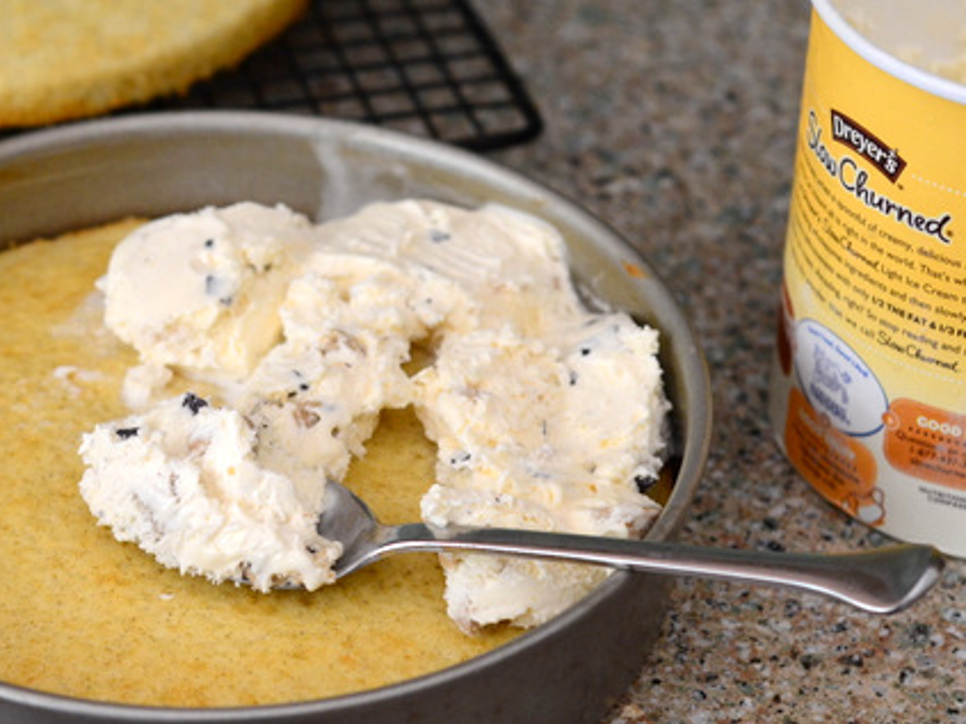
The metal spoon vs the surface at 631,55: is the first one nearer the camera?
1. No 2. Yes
2
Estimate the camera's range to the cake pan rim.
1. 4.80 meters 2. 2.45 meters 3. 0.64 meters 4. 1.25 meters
3
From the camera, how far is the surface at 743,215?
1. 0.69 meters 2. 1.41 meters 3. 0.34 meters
1
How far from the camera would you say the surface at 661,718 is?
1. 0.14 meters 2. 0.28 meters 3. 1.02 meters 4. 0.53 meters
4
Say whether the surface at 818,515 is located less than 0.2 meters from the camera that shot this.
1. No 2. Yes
1
